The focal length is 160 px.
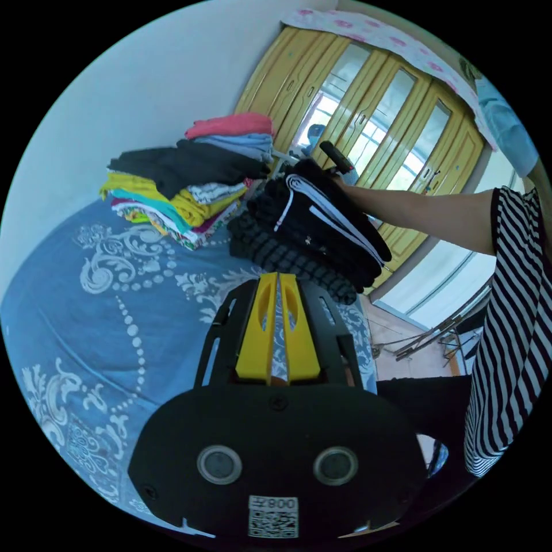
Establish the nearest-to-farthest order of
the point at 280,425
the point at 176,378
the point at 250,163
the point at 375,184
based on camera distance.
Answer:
the point at 280,425
the point at 176,378
the point at 250,163
the point at 375,184

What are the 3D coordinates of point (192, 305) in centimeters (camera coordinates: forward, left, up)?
(30.1, 17.3, -4.9)

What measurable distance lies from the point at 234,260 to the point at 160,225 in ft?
0.758

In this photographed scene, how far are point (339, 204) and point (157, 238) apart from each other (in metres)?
0.486

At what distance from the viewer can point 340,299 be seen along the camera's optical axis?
1.519 ft

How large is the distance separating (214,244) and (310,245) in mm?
274

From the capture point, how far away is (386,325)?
5.260 feet

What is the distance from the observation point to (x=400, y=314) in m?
1.782

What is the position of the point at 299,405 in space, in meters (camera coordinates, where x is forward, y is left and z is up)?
(0.046, -0.008, -0.043)

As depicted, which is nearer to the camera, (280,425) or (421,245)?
(280,425)

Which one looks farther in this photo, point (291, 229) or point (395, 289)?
point (395, 289)

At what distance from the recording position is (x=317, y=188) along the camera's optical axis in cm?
33.2

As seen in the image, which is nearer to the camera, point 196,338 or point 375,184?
point 196,338

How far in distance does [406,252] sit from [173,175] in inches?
73.61

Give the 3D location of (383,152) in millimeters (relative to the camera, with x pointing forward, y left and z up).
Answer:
(808, -783, 952)

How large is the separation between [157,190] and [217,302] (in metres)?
0.300

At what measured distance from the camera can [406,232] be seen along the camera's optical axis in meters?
1.191

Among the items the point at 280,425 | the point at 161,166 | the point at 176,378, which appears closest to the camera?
the point at 280,425

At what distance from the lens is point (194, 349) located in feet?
0.813

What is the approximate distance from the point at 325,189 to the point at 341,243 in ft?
0.469

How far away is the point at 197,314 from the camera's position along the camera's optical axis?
293 mm

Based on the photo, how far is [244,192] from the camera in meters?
0.566

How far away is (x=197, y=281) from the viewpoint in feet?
1.122
